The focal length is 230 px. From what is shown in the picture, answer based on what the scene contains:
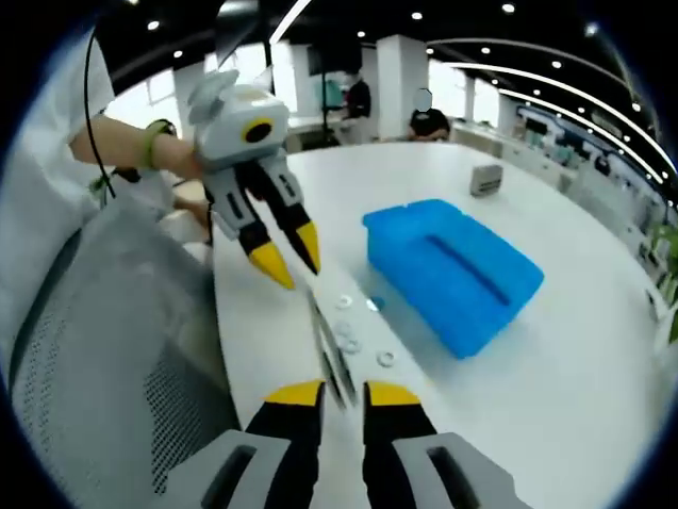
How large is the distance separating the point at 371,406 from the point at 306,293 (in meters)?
0.157

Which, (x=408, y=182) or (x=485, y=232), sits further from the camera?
(x=408, y=182)

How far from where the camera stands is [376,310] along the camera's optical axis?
0.659 feet

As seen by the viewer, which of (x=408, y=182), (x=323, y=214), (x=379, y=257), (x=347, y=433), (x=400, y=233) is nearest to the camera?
(x=347, y=433)

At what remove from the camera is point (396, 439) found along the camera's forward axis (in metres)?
0.052

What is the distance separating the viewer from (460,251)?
249 mm

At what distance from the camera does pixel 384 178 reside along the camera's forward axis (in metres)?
0.481

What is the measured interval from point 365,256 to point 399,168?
0.377m

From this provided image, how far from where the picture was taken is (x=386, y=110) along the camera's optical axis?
3296 mm

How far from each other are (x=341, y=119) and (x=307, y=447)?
239.1 centimetres

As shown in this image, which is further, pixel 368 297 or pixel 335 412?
pixel 368 297

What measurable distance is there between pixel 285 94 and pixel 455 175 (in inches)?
153.94

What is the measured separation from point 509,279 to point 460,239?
7.9 centimetres

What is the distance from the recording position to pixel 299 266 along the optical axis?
9.96 inches

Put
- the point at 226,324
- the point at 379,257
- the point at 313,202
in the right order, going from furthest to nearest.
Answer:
1. the point at 313,202
2. the point at 379,257
3. the point at 226,324

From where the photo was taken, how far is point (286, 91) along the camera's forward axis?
3135mm

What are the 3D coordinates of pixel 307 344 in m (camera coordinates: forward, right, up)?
(0.176, -0.027, -0.074)

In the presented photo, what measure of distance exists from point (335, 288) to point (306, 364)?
0.283ft

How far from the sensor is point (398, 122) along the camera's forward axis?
3221 mm

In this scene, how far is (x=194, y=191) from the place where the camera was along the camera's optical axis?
9.451ft

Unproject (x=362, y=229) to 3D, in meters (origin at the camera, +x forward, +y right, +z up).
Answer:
(0.311, 0.032, 0.035)

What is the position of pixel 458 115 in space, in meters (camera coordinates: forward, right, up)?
(4.016, 2.740, 3.310)
